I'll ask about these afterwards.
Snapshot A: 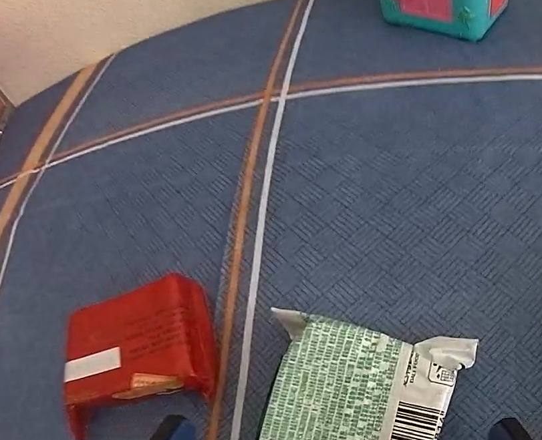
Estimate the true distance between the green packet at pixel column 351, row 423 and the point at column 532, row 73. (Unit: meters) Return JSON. {"estimate_m": 0.203}
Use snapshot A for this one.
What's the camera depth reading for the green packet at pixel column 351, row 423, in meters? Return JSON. {"estimate_m": 0.101}
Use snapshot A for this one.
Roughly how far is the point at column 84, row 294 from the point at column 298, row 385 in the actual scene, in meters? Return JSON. {"estimate_m": 0.141}
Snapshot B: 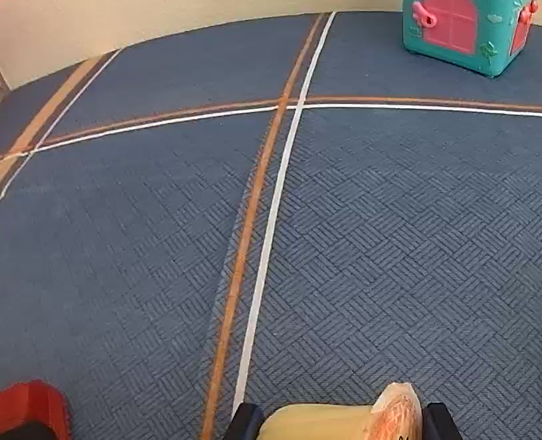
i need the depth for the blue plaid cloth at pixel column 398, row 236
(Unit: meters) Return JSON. {"estimate_m": 0.152}
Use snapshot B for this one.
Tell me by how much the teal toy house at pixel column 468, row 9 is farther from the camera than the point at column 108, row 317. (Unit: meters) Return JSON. {"estimate_m": 0.039}
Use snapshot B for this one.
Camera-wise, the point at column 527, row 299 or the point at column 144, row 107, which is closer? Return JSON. {"estimate": "point at column 527, row 299"}
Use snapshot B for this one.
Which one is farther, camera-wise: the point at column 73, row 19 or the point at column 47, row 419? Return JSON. {"estimate": "point at column 73, row 19"}
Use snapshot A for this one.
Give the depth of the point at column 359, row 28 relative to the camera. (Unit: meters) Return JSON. {"estimate_m": 0.254}
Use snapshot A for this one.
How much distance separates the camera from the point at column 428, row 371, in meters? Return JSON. {"estimate_m": 0.101}
